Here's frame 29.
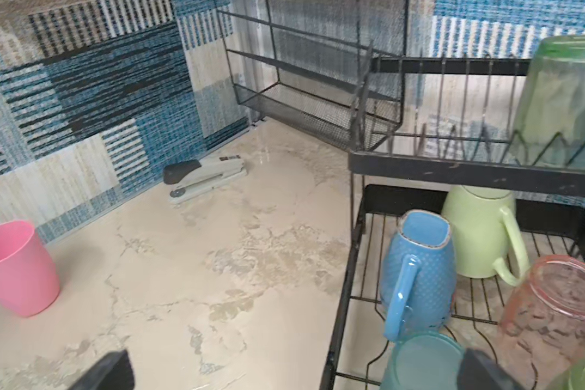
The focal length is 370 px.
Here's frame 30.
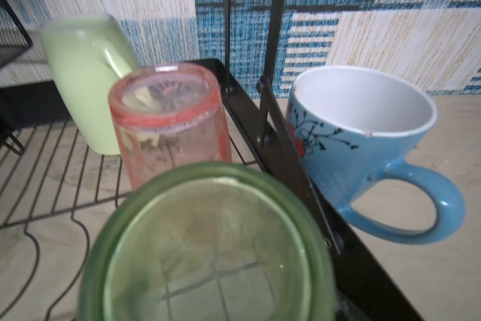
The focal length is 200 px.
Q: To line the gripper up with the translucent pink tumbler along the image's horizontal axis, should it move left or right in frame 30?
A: left
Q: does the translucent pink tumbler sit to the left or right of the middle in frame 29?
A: right
